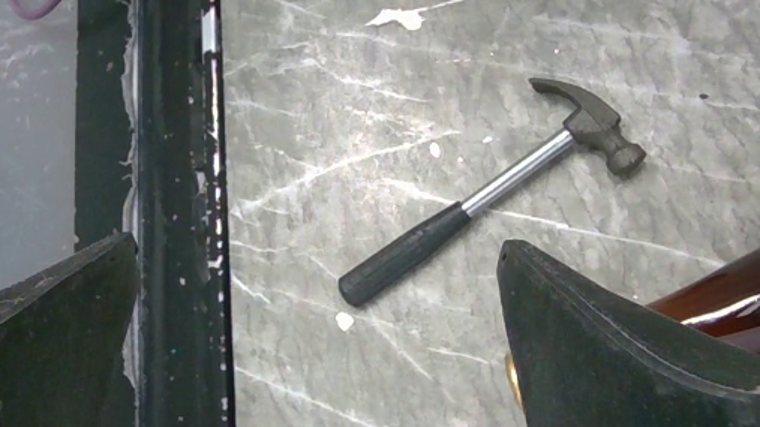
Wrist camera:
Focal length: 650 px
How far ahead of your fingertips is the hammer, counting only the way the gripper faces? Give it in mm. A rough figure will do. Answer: 136
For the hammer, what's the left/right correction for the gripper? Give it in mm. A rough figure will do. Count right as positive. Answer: 126
